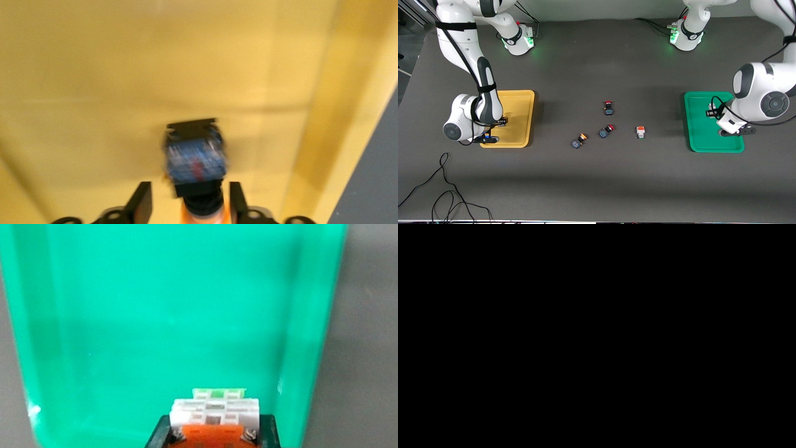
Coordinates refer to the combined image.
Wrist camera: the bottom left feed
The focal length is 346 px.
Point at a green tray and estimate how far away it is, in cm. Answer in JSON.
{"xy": [165, 262], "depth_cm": 29.3}
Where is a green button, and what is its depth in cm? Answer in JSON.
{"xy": [218, 394], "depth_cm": 15.6}
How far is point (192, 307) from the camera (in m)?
0.306
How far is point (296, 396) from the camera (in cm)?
30.1
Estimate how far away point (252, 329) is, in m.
0.309
